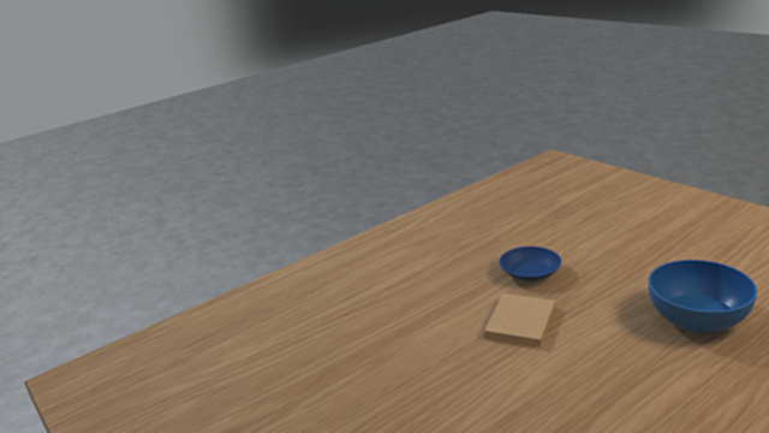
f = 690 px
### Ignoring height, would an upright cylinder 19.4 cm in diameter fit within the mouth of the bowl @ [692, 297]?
No

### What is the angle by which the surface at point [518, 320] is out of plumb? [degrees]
90

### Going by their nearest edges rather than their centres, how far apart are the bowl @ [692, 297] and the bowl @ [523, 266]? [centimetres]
12.7

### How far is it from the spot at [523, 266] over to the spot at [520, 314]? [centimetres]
13.5

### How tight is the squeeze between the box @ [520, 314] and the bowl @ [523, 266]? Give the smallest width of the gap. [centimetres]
3.6

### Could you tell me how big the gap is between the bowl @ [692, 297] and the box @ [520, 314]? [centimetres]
11.4

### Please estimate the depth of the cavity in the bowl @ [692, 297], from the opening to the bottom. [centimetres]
4.0

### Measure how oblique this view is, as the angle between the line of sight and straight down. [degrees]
65

